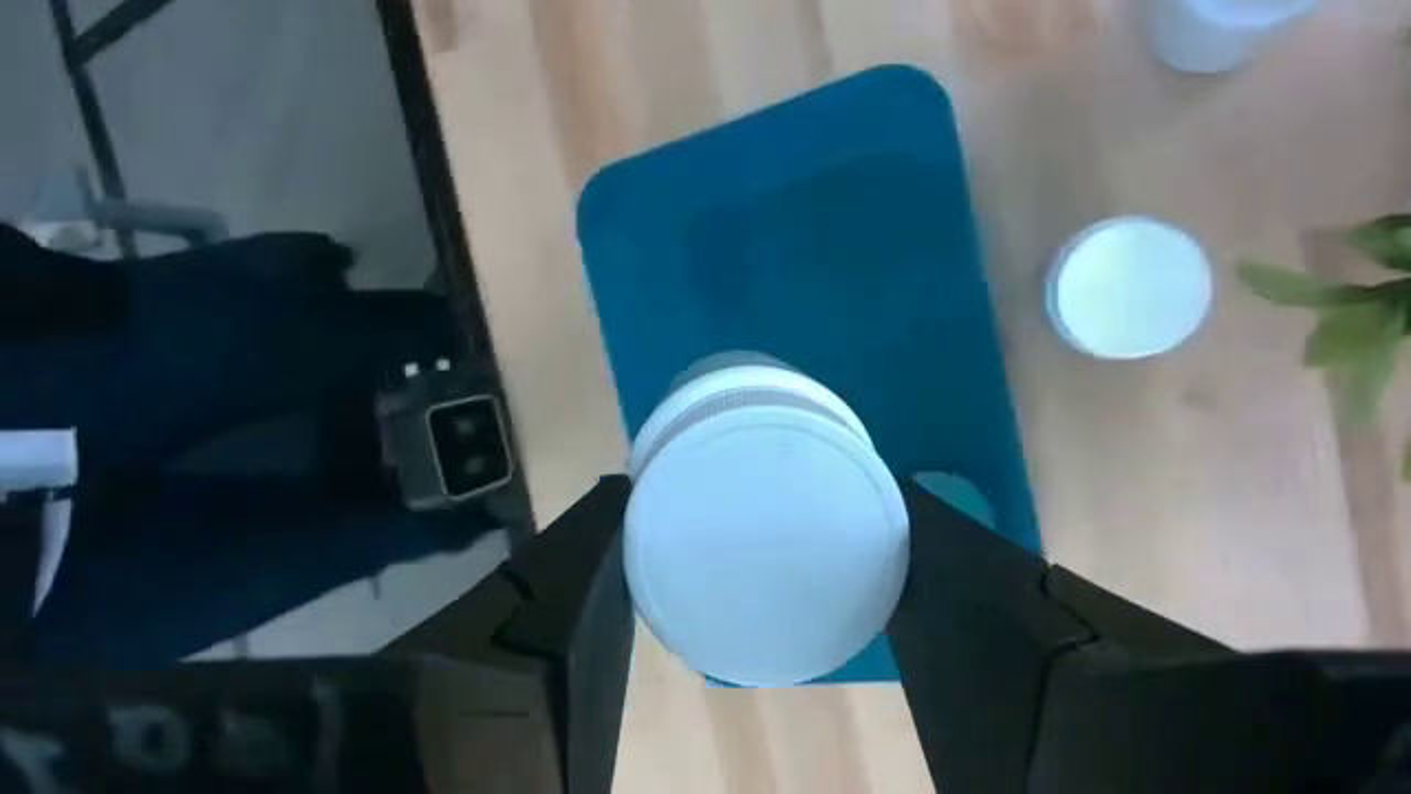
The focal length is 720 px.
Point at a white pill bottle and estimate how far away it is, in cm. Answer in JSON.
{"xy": [768, 519], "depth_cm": 8.7}
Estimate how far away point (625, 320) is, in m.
0.27
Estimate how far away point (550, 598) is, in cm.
6.8
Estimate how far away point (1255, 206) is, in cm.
22.6
